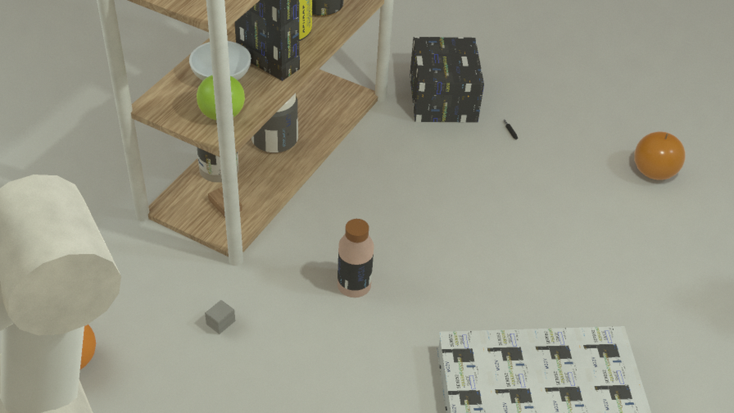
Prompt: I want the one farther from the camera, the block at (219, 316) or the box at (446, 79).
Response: the box

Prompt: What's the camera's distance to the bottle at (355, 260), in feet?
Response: 4.1 ft

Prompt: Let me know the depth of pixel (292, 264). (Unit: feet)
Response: 4.4 ft

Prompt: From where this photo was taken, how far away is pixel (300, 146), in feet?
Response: 4.9 ft

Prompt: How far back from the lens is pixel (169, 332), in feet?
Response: 4.1 ft

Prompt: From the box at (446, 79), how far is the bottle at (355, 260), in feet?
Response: 1.3 ft

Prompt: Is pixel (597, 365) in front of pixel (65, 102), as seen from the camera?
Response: yes

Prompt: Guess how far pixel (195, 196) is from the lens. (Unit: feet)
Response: 4.7 ft

